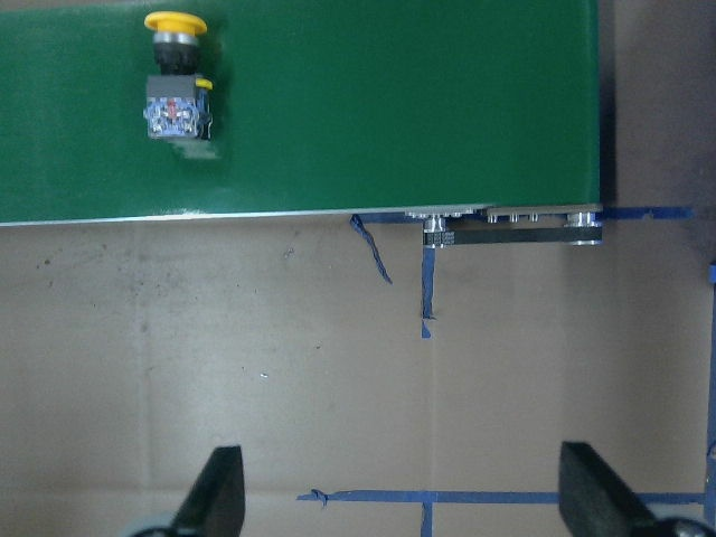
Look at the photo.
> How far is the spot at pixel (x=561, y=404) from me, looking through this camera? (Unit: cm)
About 43.9 cm
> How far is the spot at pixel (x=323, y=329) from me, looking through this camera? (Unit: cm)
About 44.5 cm
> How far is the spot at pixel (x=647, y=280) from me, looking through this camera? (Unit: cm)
About 42.8 cm
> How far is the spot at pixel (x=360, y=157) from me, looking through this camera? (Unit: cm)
About 36.4 cm
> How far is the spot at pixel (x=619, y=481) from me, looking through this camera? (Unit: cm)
About 12.2 cm
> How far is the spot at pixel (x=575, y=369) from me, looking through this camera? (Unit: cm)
About 43.7 cm
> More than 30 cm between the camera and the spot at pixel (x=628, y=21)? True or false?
True
